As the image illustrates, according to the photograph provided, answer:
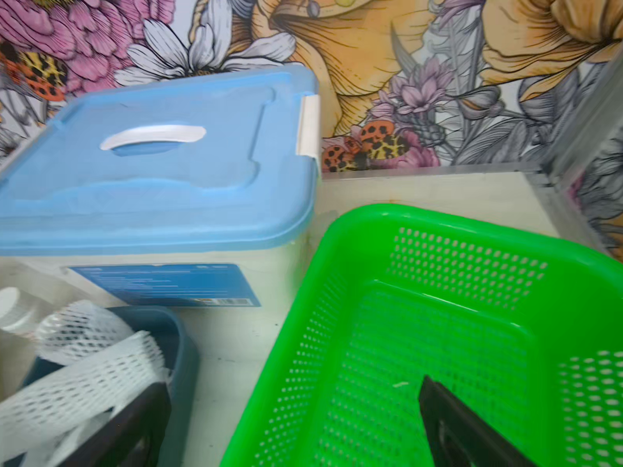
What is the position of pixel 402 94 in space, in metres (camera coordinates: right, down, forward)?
(0.134, -0.192, 0.407)

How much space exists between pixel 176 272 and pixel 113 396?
11.3 centimetres

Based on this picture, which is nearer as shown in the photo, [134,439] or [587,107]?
[134,439]

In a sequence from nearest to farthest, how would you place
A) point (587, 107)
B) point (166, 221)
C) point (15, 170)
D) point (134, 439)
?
point (134, 439) → point (166, 221) → point (15, 170) → point (587, 107)

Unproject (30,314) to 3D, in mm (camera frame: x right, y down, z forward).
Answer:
(-333, 89, 284)

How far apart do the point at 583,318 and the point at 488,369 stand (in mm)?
88

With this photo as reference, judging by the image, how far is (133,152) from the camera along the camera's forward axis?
0.850 ft

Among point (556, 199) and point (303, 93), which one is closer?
point (303, 93)

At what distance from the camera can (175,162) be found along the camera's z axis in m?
0.239

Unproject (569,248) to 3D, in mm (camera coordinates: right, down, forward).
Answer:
(221, 12, 240)

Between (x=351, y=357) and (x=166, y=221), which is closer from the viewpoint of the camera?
(x=166, y=221)

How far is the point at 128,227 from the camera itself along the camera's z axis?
0.195 metres

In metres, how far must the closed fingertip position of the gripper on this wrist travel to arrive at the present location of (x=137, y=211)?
0.190

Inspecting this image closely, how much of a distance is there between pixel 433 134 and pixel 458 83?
7.4 centimetres

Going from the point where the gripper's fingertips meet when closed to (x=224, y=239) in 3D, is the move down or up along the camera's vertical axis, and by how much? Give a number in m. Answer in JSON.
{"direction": "up", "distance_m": 0.050}

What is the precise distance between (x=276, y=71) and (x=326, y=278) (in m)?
0.234

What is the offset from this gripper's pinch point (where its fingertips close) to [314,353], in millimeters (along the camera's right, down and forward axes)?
(7, 56, 161)

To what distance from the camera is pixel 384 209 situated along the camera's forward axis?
29.0 centimetres

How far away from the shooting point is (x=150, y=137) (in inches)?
10.46

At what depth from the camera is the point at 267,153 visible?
0.752 ft

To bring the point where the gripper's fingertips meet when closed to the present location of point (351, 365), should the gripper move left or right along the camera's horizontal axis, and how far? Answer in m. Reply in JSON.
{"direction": "right", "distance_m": 0.048}

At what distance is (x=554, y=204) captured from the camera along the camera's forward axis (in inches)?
16.34

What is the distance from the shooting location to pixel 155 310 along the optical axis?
0.283 metres

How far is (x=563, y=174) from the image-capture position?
45.6cm

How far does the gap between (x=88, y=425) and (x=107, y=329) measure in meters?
0.079

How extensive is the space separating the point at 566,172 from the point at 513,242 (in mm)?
315

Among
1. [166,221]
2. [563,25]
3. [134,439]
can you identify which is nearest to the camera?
[134,439]
